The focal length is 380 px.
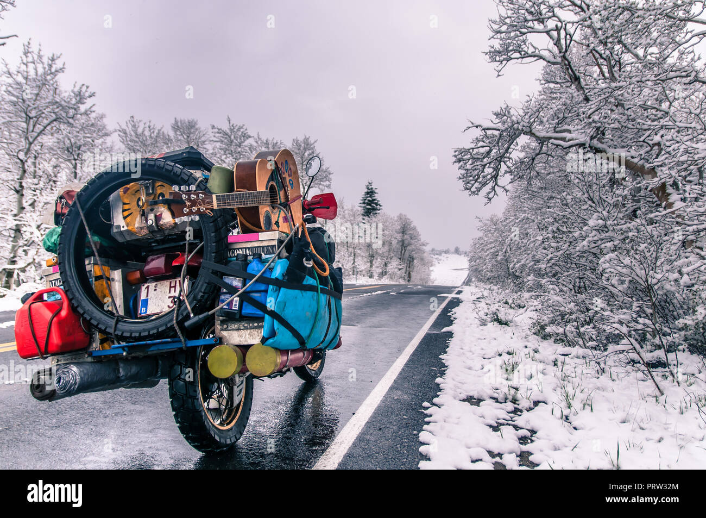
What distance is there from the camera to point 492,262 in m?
20.6

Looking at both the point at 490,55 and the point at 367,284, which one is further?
the point at 367,284

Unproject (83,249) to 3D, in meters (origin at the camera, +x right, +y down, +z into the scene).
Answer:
(-2.12, -0.07, 2.96)

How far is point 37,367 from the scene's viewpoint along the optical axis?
487 centimetres

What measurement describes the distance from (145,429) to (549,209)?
6.45 m

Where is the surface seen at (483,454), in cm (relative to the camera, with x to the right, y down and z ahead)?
(104, 156, 300)

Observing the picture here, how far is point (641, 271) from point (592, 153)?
305 cm

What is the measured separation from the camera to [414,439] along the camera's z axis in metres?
3.26

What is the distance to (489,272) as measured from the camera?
22.0m

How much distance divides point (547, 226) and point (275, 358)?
20.4 feet

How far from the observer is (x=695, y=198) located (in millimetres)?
4707

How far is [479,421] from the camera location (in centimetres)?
366

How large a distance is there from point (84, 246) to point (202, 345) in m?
1.24

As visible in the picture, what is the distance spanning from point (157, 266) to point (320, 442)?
1.99m

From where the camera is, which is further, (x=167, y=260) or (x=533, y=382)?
(x=533, y=382)

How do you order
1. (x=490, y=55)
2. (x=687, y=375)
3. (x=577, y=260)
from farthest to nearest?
(x=490, y=55), (x=577, y=260), (x=687, y=375)

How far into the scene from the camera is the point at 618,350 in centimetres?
475

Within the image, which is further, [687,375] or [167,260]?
[687,375]

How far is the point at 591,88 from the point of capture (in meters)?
5.78

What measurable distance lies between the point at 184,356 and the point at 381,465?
1677 mm

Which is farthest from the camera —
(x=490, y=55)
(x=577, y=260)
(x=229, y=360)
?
(x=490, y=55)

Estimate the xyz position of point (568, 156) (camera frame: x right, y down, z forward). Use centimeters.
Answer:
(404, -192, 705)

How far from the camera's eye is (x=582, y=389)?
14.1 ft
